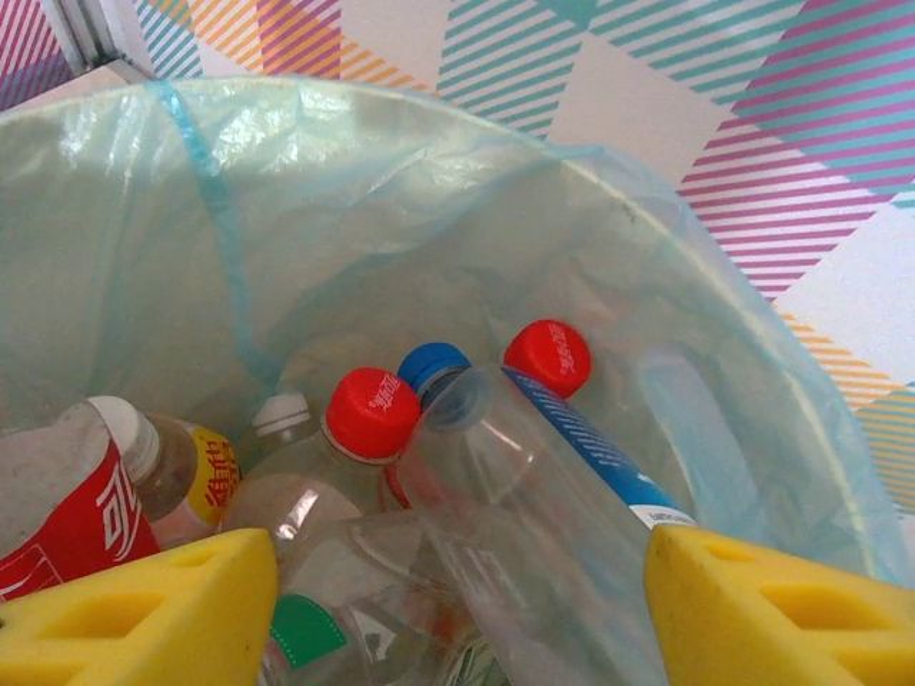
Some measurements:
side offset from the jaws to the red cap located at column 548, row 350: Right by 3.3 centimeters
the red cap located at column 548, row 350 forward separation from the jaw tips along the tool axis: 11.4 centimeters
